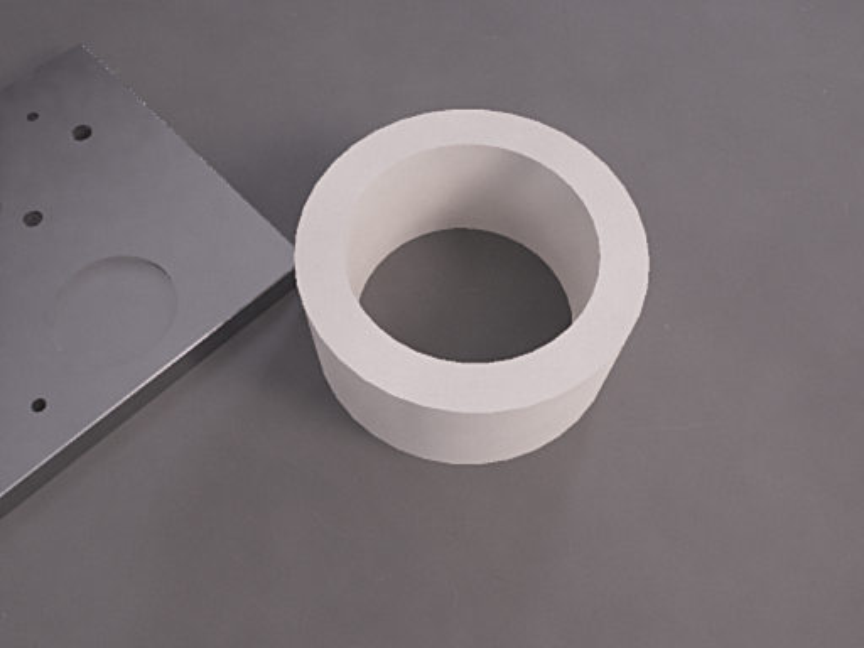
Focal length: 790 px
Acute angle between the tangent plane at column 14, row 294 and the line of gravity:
90°
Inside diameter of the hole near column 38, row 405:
5 mm
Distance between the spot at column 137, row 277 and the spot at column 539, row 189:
140 mm
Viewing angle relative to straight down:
26°
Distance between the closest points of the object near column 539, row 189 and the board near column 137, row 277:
5 mm
